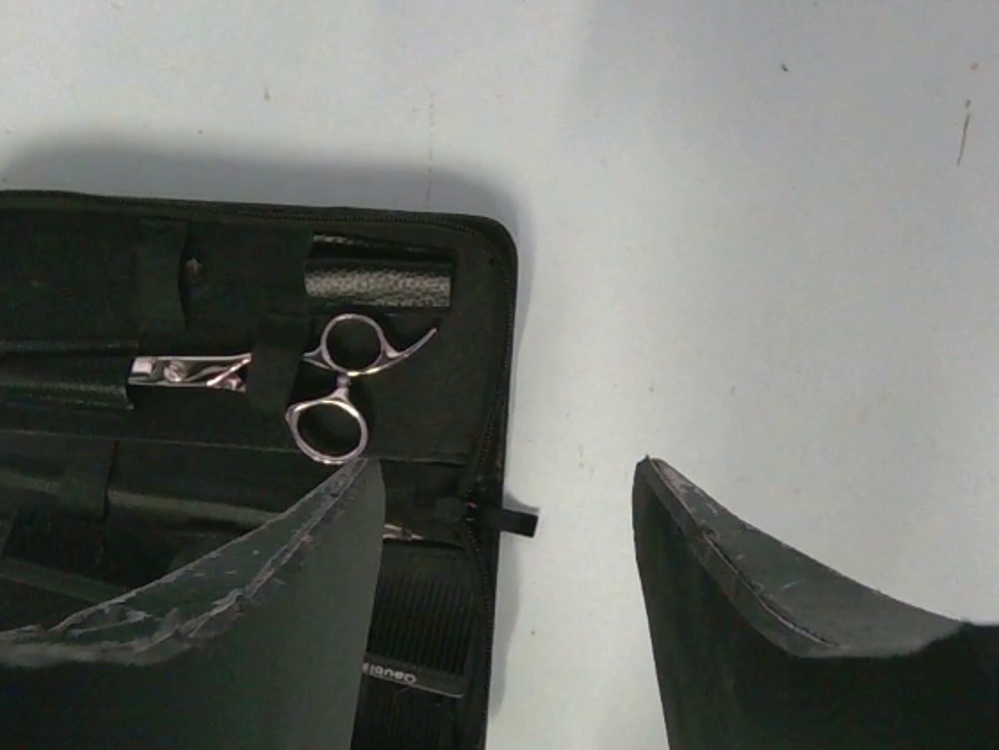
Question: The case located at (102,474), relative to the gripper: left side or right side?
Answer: Going by the photo, left.

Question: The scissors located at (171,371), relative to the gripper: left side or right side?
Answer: Going by the photo, left.

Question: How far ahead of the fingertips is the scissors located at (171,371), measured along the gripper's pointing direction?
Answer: Around 10 cm forward.

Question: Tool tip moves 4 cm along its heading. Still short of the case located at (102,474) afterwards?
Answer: yes

